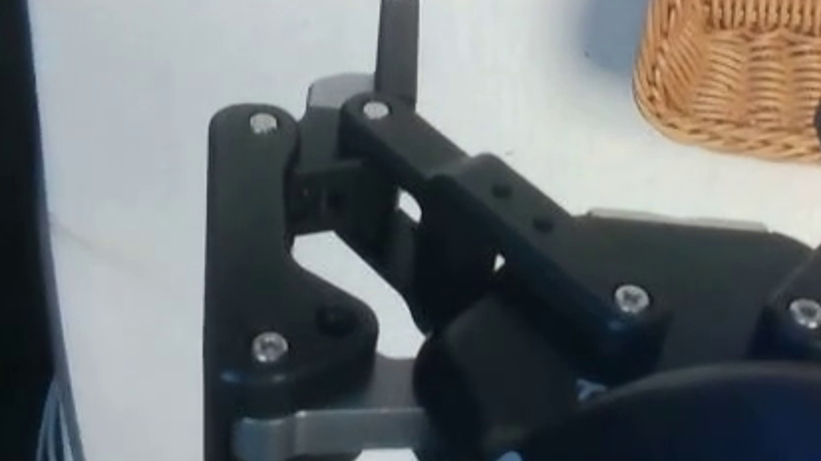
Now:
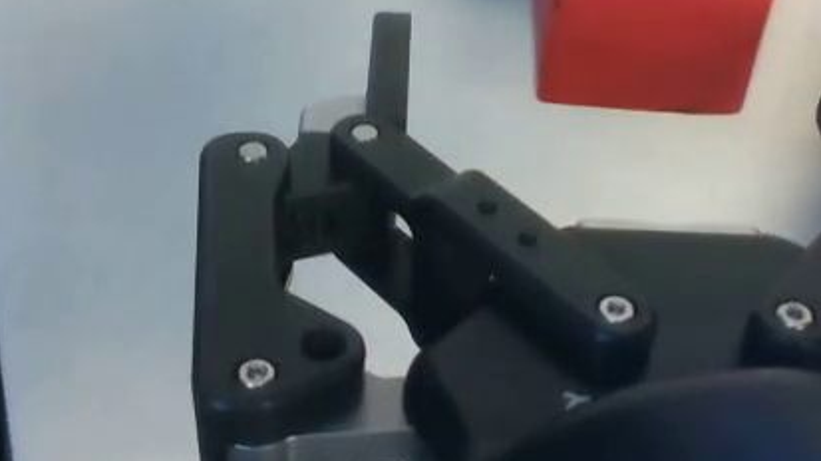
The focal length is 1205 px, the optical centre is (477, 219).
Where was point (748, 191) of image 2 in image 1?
out of view
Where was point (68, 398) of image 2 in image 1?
[86, 117]
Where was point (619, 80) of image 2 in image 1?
out of view
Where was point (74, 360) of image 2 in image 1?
[91, 83]
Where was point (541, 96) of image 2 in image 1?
out of view
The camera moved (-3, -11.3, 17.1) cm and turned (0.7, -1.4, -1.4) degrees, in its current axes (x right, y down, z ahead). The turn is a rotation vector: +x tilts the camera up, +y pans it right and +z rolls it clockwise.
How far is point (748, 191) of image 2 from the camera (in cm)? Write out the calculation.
Match in image 1: out of view, so can't triangulate
Depth by eye ≈ 36.7 cm
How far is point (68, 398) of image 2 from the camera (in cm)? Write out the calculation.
Match in image 1: (86, 117)
Lens distortion: small
Without the rotation = (86, 117) rotated by (-0.7, 1.4, 1.4) degrees = (121, 123)
Parallax in y = 123 - 398 = -275 px
Pixels from centre = 123 - 219 = -96 px
Depth = (focal length * move down - pixels from centre * move ahead) / parallax = (1205 * (-11.3) - (-96) * 17.1) / (-275) = (-13616.5 - (-1641.6)) / (-275) = -11974.9 / (-275) = 43.5 cm
